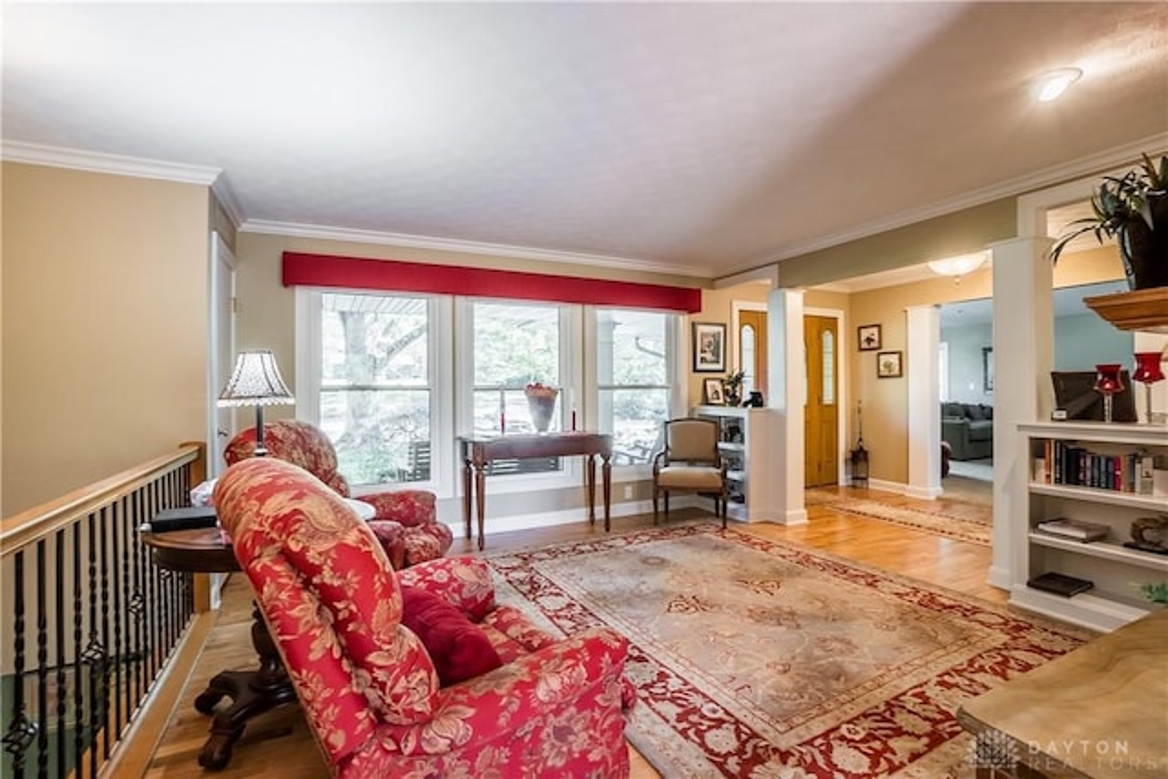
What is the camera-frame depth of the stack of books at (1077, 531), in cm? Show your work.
Edges: (1037, 524), (1107, 536)
Actual size across the line of sight ≈ 38.1 cm
Size in pixels = sqrt((1107 - 1037)^2 + (536 - 524)^2) = 71 px
Focal length ≈ 550 px
Distance = focal length * actual size / size in pixels = 550 * 38.1 / 71 = 295.1 cm
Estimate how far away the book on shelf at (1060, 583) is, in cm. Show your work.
Edges: (1031, 578), (1088, 592)
Actual size across the line of sight ≈ 31.5 cm
Size in pixels = sqrt((1088 - 1031)^2 + (592 - 578)^2) = 59 px
Distance = focal length * actual size / size in pixels = 550 * 31.5 / 59 = 293.6 cm
